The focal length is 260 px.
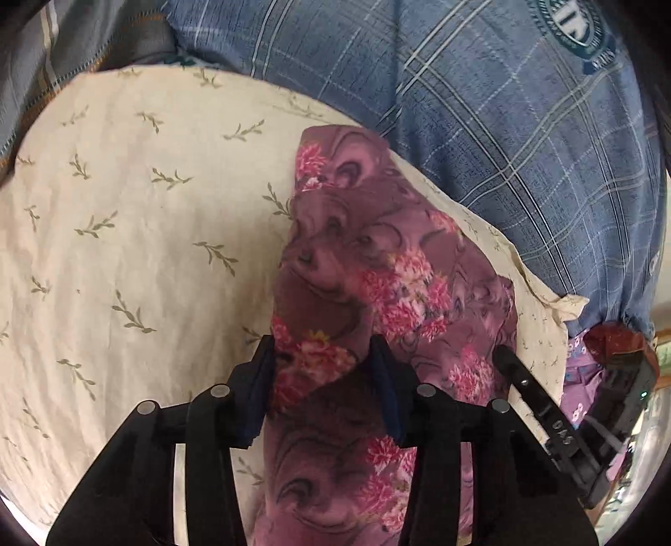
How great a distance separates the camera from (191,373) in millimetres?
115

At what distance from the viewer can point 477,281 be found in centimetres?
15.7

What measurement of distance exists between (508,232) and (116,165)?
1.363 ft

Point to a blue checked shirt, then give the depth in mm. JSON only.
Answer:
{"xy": [503, 105], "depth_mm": 167}

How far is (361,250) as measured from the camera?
4.48 inches

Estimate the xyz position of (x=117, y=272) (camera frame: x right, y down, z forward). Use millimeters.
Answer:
(-116, -2, 112)

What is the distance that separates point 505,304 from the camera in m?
0.17

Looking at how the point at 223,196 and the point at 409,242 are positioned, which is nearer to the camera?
the point at 409,242

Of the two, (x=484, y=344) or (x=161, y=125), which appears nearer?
(x=161, y=125)

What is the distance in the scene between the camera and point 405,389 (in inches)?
3.09

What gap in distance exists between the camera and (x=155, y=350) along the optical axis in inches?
4.38

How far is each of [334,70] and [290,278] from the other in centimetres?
20.5

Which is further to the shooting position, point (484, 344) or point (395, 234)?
point (484, 344)

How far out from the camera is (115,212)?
115 millimetres

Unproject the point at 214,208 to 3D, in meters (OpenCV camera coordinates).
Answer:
(-0.065, -0.039, 0.140)

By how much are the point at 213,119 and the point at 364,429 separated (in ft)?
0.65

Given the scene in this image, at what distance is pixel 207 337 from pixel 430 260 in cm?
12.4

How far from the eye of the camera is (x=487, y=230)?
276 millimetres
